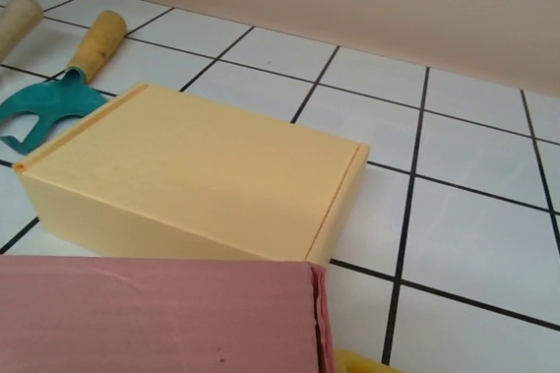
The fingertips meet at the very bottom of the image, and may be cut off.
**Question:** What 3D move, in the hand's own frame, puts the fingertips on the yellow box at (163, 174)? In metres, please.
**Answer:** Left 0.071 m, up 0.012 m and forward 0.112 m

